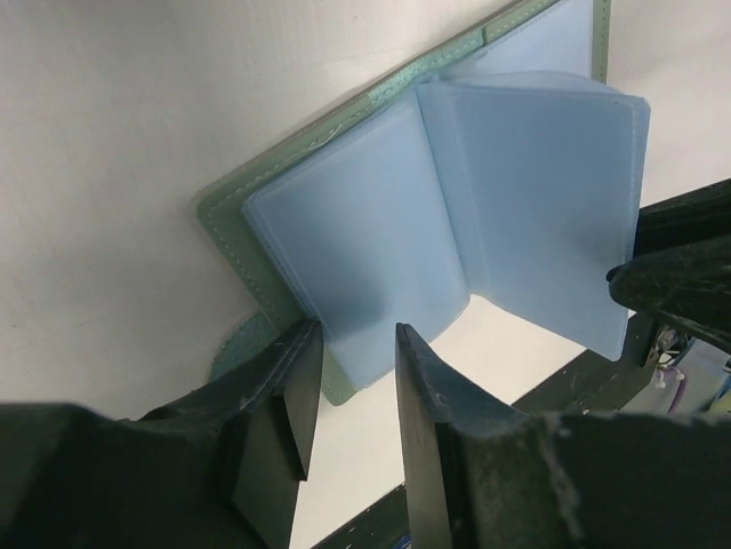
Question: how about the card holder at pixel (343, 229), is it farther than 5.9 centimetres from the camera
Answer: Yes

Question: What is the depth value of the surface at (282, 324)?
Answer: It's 14.6 centimetres away.

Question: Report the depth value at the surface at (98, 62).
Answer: 9.3 centimetres.

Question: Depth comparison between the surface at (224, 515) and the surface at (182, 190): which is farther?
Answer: It would be the surface at (182, 190).

